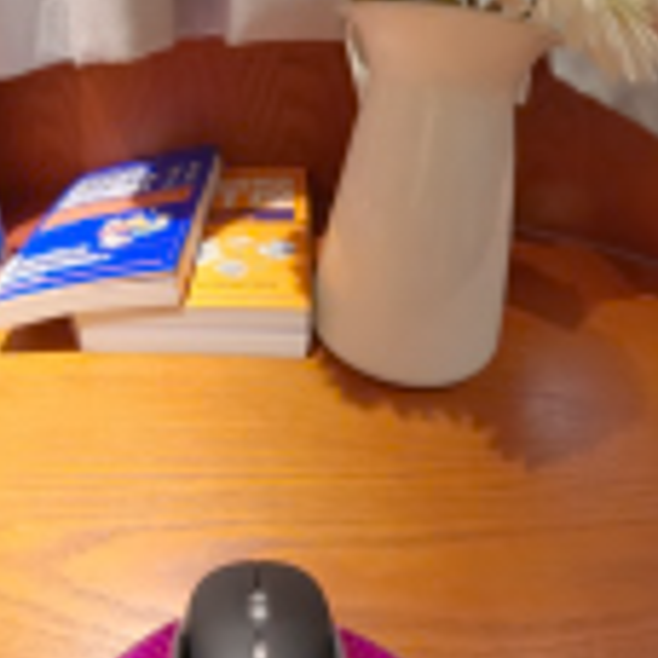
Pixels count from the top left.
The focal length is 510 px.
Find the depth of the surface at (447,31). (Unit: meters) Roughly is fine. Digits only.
0.19
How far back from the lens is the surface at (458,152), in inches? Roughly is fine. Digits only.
9
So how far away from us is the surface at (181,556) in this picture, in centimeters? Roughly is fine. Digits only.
21
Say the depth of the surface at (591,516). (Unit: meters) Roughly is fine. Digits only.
0.24
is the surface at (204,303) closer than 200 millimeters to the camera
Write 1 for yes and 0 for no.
0
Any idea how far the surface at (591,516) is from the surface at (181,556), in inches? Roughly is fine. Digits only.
9
